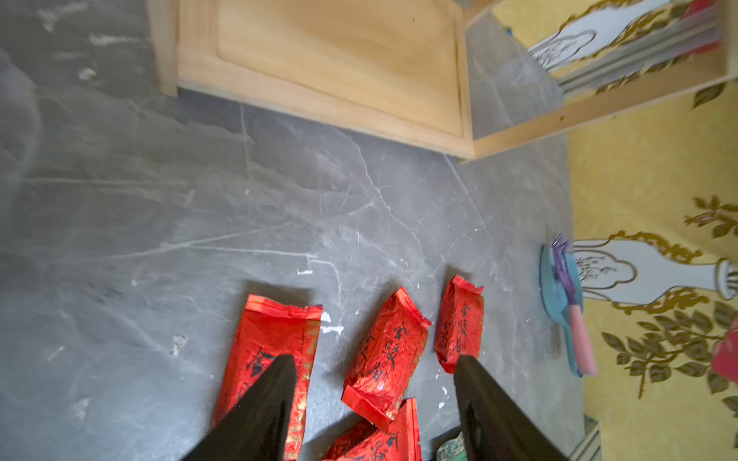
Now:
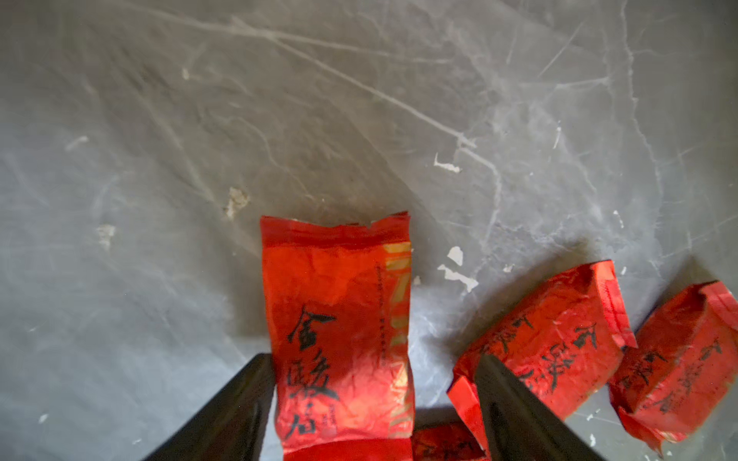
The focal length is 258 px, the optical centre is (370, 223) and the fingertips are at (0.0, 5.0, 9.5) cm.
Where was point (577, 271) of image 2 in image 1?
[391, 298]
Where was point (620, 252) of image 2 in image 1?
[412, 278]
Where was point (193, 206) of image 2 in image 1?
[148, 359]
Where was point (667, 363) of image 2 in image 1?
[451, 325]
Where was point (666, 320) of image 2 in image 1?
[446, 302]
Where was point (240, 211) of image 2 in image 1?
[182, 349]
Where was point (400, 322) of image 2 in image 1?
[309, 366]
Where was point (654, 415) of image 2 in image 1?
[455, 356]
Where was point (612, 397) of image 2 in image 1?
[438, 357]
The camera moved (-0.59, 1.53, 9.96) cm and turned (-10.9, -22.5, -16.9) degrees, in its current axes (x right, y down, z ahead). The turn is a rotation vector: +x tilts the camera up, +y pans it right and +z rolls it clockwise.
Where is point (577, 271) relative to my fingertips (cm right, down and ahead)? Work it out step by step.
Same point in image 1: (391, 298)
Lens distortion: small
With the camera's turn undone = (391, 298) rotated by (10.9, 22.5, 16.9) degrees = (480, 270)
Shift in x = 480 - 577 = -97 px
Pixels from centre = 480 - 370 = 110 px
Depth = (focal length * move right - pixels from centre * move ahead) / shift = (258 * (-0.59) - 110 * 9.96) / (-97) = (-152.22 - 1095.6) / (-97) = -1247.82 / (-97) = 12.9 cm
Right of the camera ≈ 10.3 cm
Down from the camera ≈ 2.2 cm
From the fingertips = (right, down, depth) - fingertips = (10.3, 2.2, 12.9) - (0.0, 5.0, 9.5) = (10.3, -2.8, 3.4) cm
Is that point where the fingertips would close? no
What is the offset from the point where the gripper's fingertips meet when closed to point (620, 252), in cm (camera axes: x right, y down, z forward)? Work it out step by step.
Same point in image 1: (412, 278)
Lens distortion: small
With the camera's turn undone = (412, 278) rotated by (10.9, 22.5, 16.9) degrees = (511, 259)
Shift in x = 511 - 620 = -109 px
Pixels from centre = 511 - 370 = 141 px
Depth = (focal length * move right - pixels from centre * move ahead) / shift = (258 * (-0.59) - 141 * 9.96) / (-109) = (-152.22 - 1404.36) / (-109) = -1556.58 / (-109) = 14.3 cm
Right of the camera = (x - centre x) * depth / focal length = (620 - 370) * 14.3 / 258 = 13.9 cm
Down from the camera = (y - centre y) * depth / focal length = (252 - 223) * 14.3 / 258 = 1.6 cm
From the fingertips = (right, down, depth) - fingertips = (13.9, 1.6, 14.3) - (0.0, 5.0, 9.5) = (13.9, -3.4, 4.8) cm
Is that point where the fingertips would close? no
